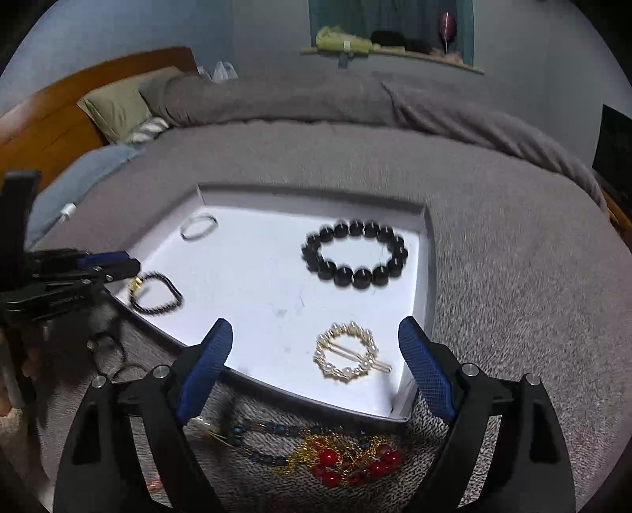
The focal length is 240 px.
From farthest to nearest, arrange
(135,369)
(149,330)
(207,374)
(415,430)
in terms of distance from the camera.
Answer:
(149,330), (135,369), (415,430), (207,374)

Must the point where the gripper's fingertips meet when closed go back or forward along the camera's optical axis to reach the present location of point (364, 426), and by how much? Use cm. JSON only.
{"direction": "back", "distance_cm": 1.9}

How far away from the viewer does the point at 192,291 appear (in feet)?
0.66

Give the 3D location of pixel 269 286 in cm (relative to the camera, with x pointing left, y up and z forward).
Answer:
(3.6, -2.3, 19.8)

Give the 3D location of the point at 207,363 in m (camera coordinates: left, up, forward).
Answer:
(0.040, -0.040, 0.080)

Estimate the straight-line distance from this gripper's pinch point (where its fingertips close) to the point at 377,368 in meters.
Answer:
0.05

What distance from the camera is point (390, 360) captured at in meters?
0.14

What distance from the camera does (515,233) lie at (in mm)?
224

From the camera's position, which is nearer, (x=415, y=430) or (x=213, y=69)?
(x=415, y=430)

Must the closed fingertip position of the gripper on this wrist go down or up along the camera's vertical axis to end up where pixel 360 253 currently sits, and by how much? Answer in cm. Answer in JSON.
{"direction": "up", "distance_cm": 4.1}

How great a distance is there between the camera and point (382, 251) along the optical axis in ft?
0.70

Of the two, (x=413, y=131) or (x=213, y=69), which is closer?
(x=413, y=131)

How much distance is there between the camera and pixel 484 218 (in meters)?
0.25

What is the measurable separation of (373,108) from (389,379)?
0.65 m

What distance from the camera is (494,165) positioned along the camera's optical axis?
383 mm

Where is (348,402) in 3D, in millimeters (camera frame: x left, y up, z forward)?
(-21, -85, 125)

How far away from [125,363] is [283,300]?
0.15 meters

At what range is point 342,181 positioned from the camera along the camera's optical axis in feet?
1.08

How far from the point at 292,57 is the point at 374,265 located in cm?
235.2

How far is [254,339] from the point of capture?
0.16 m

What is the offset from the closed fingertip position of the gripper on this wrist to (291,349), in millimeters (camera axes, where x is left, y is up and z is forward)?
(15, -25, 25)

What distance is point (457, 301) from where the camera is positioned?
0.17 meters

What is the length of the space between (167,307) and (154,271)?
6.5cm

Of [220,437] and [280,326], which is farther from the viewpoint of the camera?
[280,326]

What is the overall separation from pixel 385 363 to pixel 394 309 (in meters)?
0.04

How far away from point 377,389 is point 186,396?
110mm

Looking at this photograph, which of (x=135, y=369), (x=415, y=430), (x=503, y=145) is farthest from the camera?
(x=503, y=145)
